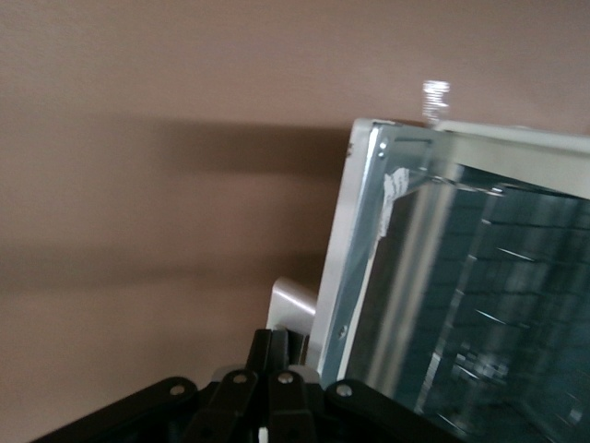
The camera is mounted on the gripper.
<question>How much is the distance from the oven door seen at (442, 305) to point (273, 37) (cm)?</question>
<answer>22.5 cm.</answer>
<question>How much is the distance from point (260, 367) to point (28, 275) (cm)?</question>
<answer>19.8 cm.</answer>
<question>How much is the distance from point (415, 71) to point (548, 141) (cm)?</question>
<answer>12.2 cm.</answer>
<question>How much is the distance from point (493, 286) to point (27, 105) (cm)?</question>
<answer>32.7 cm.</answer>
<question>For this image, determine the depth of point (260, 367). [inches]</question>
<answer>4.6 in.</answer>
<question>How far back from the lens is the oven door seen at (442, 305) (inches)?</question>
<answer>10.6 in.</answer>
